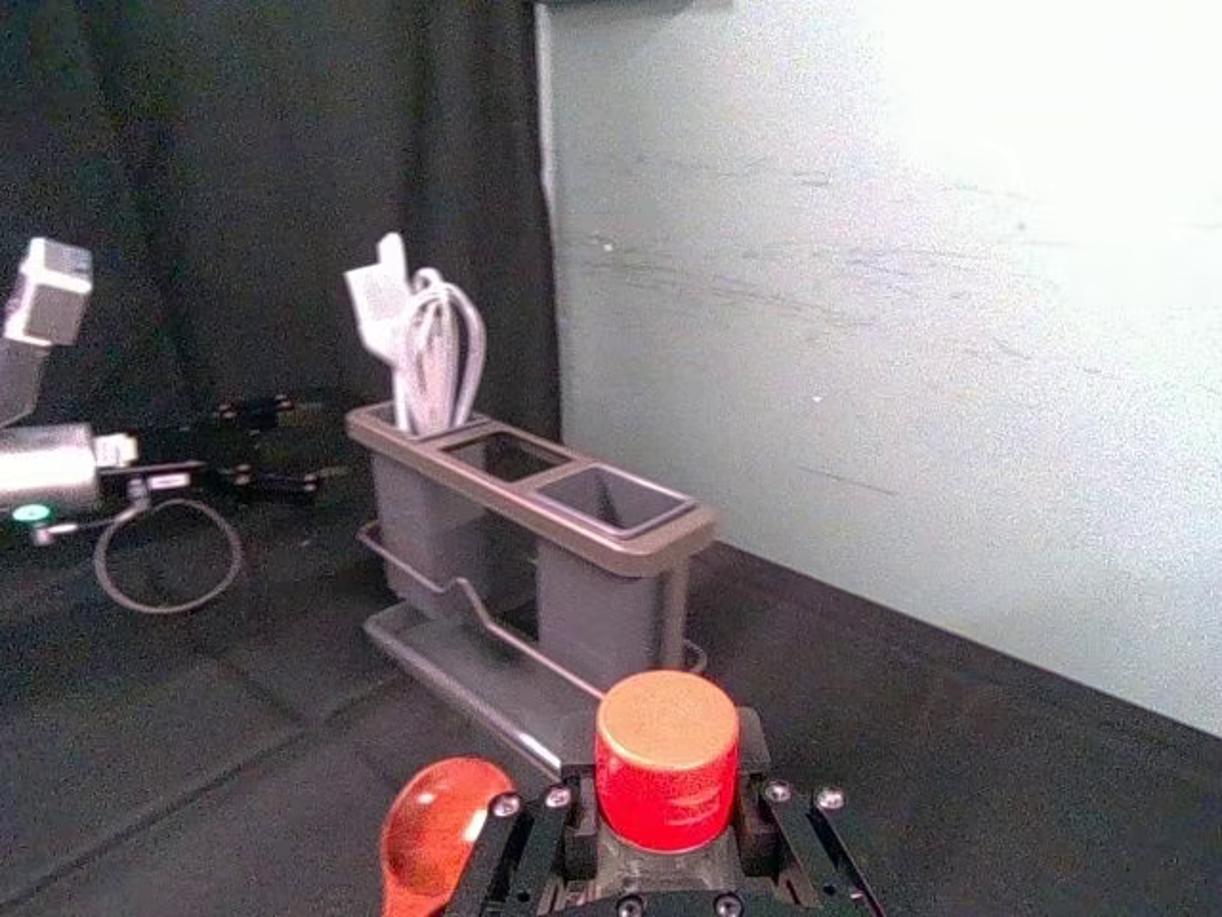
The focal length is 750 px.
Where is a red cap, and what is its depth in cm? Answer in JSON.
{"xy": [667, 761], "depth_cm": 11.9}
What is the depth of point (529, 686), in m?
0.457
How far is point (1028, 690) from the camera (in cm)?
47.2
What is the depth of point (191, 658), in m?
0.483
